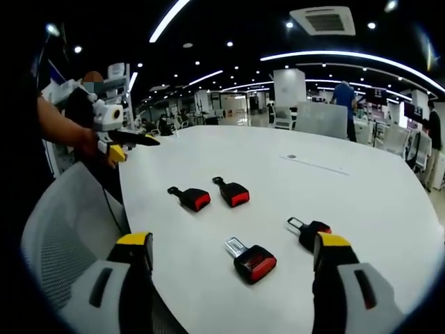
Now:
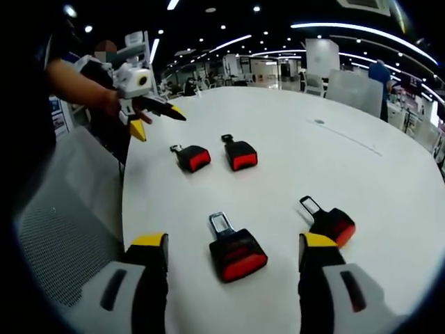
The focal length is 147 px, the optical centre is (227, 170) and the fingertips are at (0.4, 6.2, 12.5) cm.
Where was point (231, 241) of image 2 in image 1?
[249, 254]
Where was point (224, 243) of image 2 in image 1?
[244, 257]
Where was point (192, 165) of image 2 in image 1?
[197, 206]
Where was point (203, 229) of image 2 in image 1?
[221, 253]
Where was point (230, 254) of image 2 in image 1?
[250, 262]
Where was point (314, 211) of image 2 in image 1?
[299, 226]
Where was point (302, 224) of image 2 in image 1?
[293, 236]
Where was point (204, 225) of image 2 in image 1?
[221, 249]
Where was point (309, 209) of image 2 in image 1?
[296, 225]
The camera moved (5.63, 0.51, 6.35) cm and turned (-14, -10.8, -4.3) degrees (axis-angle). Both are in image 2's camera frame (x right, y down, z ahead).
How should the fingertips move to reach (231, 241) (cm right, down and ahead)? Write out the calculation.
Match in image 1: (249, 254)
Lens distortion: large, but it has little effect on this depth
Corrected for the turn = (249, 254) rotated by (14, 10.8, 4.3) degrees = (270, 216)
Shift in x = 270 − 231 = 39 px
Pixels from centre = 270 − 227 = 43 px
Depth = (focal length × move right − pixels from centre × move ahead) ÷ shift = (147 × 5.63 − 43 × 6.35) ÷ 39 = (827.61 − 273.05) ÷ 39 = 554.56 ÷ 39 = 14.2 cm
Right of the camera ≈ 0.5 cm
Down from the camera ≈ 7.5 cm
Offset = (right, down, depth) − fingertips = (0.5, 7.5, 14.2) − (0.4, 6.2, 12.5) = (0.1, 1.3, 1.7) cm
Between the fingers? no
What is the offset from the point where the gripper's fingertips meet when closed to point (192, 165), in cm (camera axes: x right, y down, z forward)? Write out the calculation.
Match in image 1: (197, 206)
Lens distortion: small
Corrected for the turn = (197, 206) rotated by (14, 10.8, 4.3) degrees = (224, 168)
Shift in x = 224 − 192 = 32 px
Pixels from centre = 224 − 227 = -3 px
Depth = (focal length × move right − pixels from centre × move ahead) ÷ shift = (147 × 5.63 − (-3) × 6.35) ÷ 32 = (827.61 − (-19.05)) ÷ 32 = 846.66 ÷ 32 = 26.5 cm
Right of the camera = (x − centre x) × depth ÷ focal length = (192 − 227) × 26.5 ÷ 147 = -6.3 cm
Down from the camera = (y − centre y) × depth ÷ focal length = (165 − 170) × 26.5 ÷ 147 = -0.9 cm
Offset = (right, down, depth) − fingertips = (-6.3, -0.9, 26.5) − (0.4, 6.2, 12.5) = (-6.7, -7.1, 14.0) cm
Between the fingers? no
